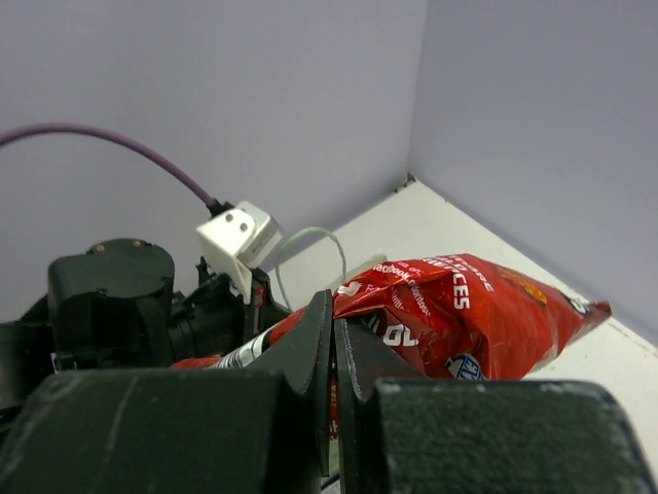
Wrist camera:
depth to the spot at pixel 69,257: 24.1 cm
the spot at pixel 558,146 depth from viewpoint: 63.9 cm
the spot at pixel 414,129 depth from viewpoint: 88.4 cm
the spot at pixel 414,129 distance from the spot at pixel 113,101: 60.5 cm
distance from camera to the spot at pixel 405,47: 73.2 cm
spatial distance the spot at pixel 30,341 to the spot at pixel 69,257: 7.6 cm
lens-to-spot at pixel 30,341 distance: 26.7 cm
